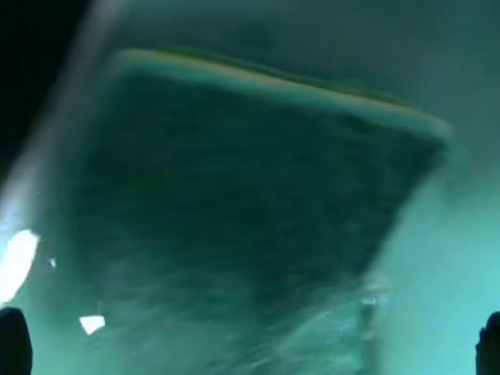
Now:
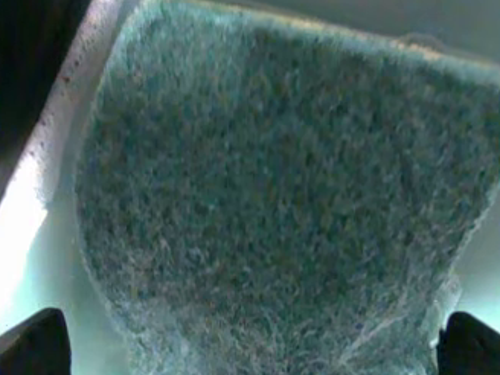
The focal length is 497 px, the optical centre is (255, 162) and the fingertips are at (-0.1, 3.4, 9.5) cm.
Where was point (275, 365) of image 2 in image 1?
[228, 352]
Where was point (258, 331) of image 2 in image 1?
[214, 324]
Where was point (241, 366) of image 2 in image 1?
[201, 354]
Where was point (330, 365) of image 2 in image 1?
[272, 352]
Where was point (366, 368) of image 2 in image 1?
[303, 355]
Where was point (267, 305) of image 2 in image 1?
[222, 303]
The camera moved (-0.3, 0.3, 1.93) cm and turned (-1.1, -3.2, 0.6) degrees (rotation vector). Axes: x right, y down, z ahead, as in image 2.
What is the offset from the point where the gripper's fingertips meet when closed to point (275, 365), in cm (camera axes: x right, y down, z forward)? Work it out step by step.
Same point in image 1: (228, 352)
Lens distortion: small
Without the rotation = (228, 352) rotated by (1.1, 3.2, -0.6) degrees = (258, 341)
Shift in y = 341 - 365 = -24 px
Pixels from centre = 341 - 162 = 179 px
Depth = (focal length * move down - pixels from centre * move ahead) / shift = (497 * 0.3 - 179 * 1.93) / (-24) = (149.1 - 345.47) / (-24) = -196.37 / (-24) = 8.2 cm
Right of the camera = (x - centre x) * depth / focal length = (275 - 255) * 8.2 / 497 = 0.3 cm
Down from the camera = (y - centre y) * depth / focal length = (365 - 162) * 8.2 / 497 = 3.3 cm
Offset = (right, down, depth) - fingertips = (0.3, 3.3, 8.2) - (-0.1, 3.4, 9.5) = (0.4, -0.1, -1.3) cm
Would the fingertips close on that exact spot? yes
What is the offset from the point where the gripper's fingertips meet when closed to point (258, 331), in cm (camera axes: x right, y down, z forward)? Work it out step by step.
Same point in image 1: (214, 324)
Lens distortion: small
Without the rotation = (214, 324) rotated by (1.1, 3.2, -0.6) degrees = (244, 313)
Shift in y = 313 - 331 = -18 px
Pixels from centre = 313 - 162 = 151 px
Depth = (focal length * move down - pixels from centre * move ahead) / shift = (497 * 0.3 - 151 * 1.93) / (-18) = (149.1 - 291.43) / (-18) = -142.33 / (-18) = 7.9 cm
Right of the camera = (x - centre x) * depth / focal length = (258 - 255) * 7.9 / 497 = 0.0 cm
Down from the camera = (y - centre y) * depth / focal length = (331 - 162) * 7.9 / 497 = 2.7 cm
Offset = (right, down, depth) - fingertips = (0.0, 2.7, 7.9) - (-0.1, 3.4, 9.5) = (0.1, -0.7, -1.6) cm
Would the fingertips close on that exact spot? maybe
